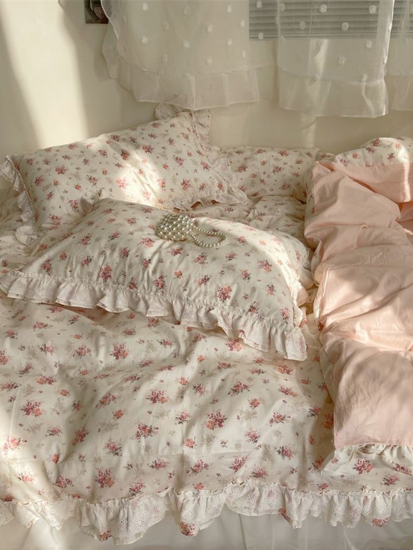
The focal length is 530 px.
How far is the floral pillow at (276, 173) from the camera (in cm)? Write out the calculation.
Endpoints: (220, 151), (319, 155)
Physical span ~ 35.5 cm
Span in the image = sqrt((319 - 220)**2 + (155 - 151)**2) = 99 px
Depth = focal length * physical span / span in the image = 530 * 35.5 / 99 = 190.1 cm
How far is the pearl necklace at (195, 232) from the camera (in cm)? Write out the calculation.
Endpoints: (156, 224), (226, 239)
Physical span ~ 16.8 cm
Span in the image = sqrt((226 - 156)**2 + (239 - 224)**2) = 72 px
Depth = focal length * physical span / span in the image = 530 * 16.8 / 72 = 123.7 cm
